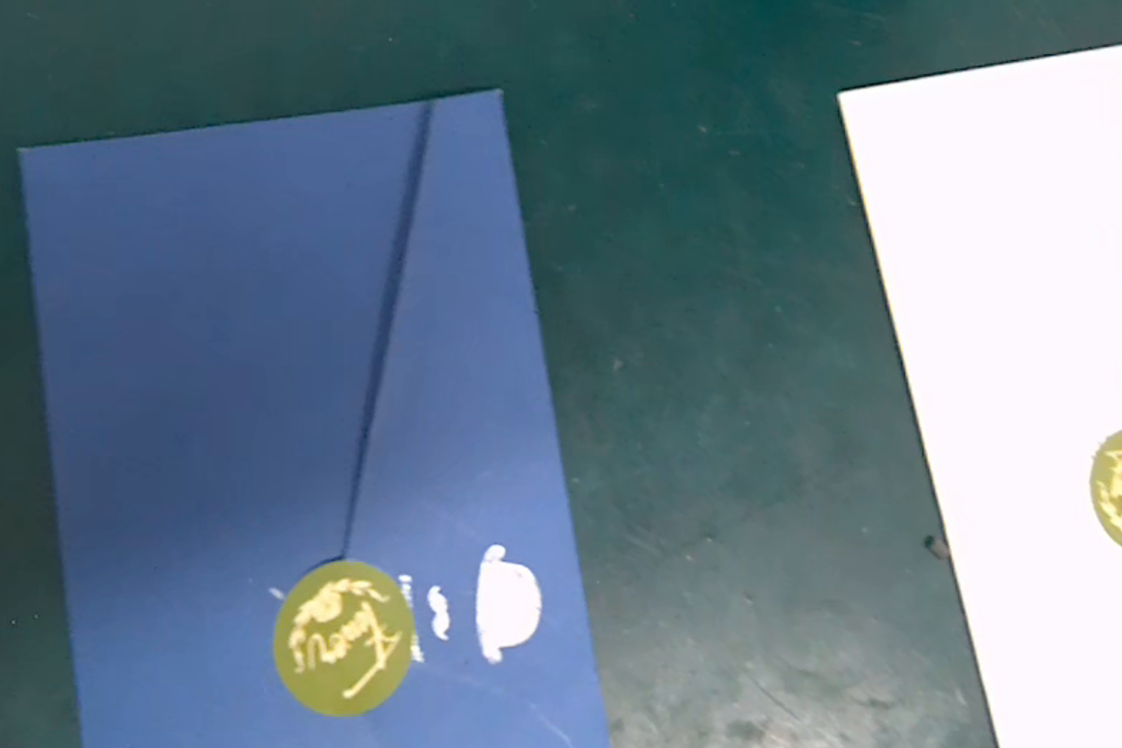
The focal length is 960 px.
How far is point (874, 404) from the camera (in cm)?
24.0
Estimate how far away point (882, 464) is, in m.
0.238
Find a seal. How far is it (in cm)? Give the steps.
Position in the image: (344, 640)
Opposite edges: (276, 633), (416, 643)
Size in the image = √((416 − 276)² + (643 − 633)²) = 140 px
True size ≈ 3.0 cm
Distance = focal length × true size / size in the image = 960 × 3.0 / 140 = 20.6 cm
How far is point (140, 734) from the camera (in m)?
0.199
